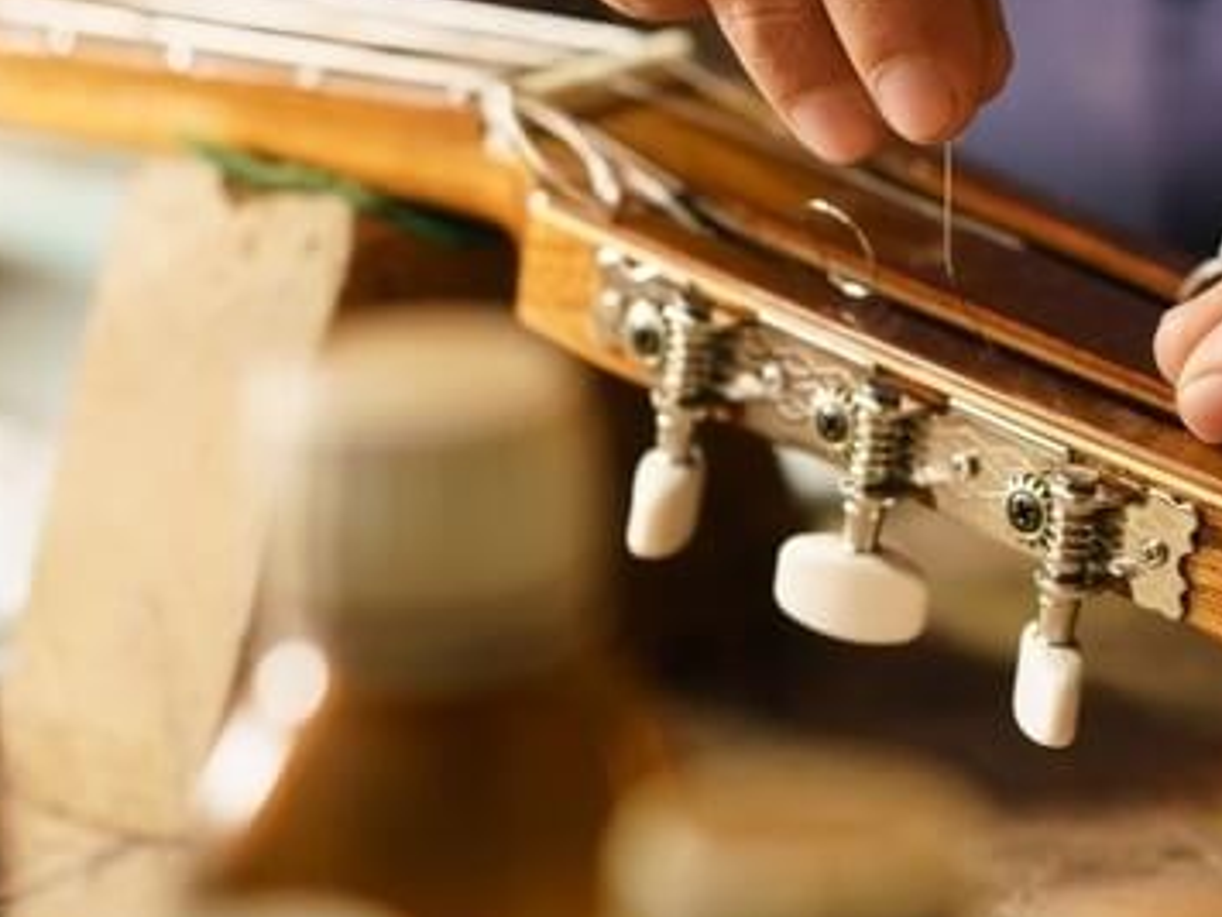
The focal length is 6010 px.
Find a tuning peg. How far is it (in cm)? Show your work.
Pixel: (671, 413)
Edges: (667, 558), (671, 293)
Apparent span = sqrt((671 - 667)^2 + (558 - 293)^2) = 265 px
Real span ≈ 4.0 cm
Distance = focal length * real span / apparent span = 6010 * 4.0 / 265 = 90.7 cm
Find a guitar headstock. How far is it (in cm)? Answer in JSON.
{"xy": [997, 413], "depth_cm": 87.4}
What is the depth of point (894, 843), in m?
0.58
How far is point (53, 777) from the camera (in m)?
0.93
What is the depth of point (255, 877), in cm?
60.3
